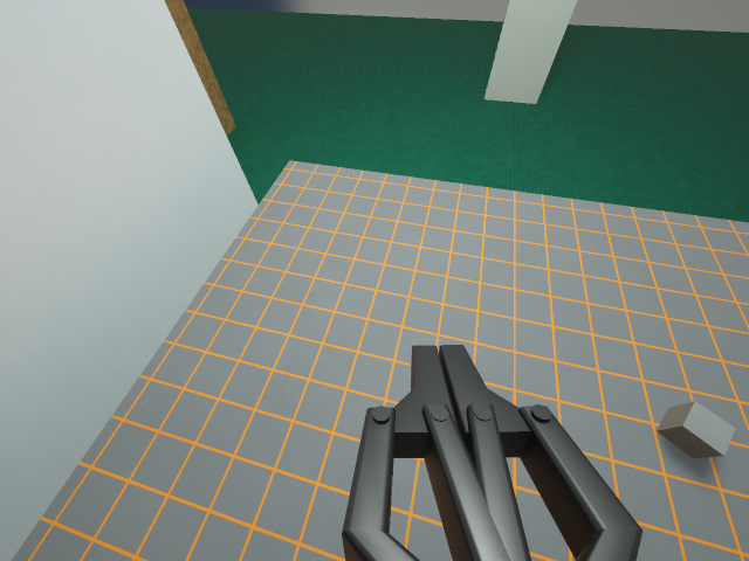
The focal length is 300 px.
**Question:** you're the gripper. is the cube at (696, 430) less than 0.1 m from your fingertips? (Y/N)
**Answer:** N

**Question:** you're the gripper. is pixel (500, 205) less than 0.67 m from your fingertips? (Y/N)
**Answer:** Y

**Question:** you're the gripper. is pixel (53, 0) less than 0.2 m from your fingertips? (Y/N)
**Answer:** N

